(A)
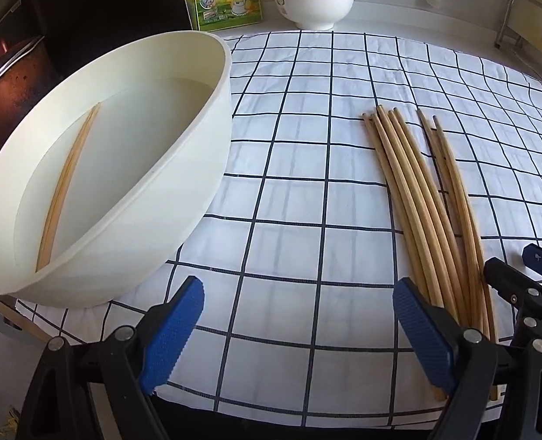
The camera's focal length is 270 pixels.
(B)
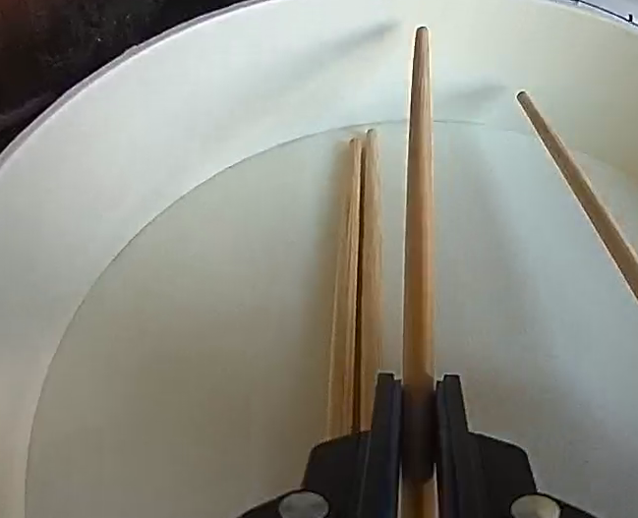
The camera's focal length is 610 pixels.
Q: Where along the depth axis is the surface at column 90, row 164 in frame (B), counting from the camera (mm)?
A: 163 mm.
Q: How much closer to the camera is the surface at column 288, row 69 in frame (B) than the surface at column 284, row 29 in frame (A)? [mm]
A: 187 mm.
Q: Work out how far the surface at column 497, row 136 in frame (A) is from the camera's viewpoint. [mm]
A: 201 mm.
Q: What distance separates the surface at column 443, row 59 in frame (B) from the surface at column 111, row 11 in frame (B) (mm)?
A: 115 mm.
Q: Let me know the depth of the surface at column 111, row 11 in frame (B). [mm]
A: 169 mm.
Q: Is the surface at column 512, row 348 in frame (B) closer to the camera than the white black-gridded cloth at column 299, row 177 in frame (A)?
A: Yes.
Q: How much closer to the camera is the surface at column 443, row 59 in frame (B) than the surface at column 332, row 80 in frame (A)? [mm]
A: 64 mm.
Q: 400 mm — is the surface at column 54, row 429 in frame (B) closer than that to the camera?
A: Yes.
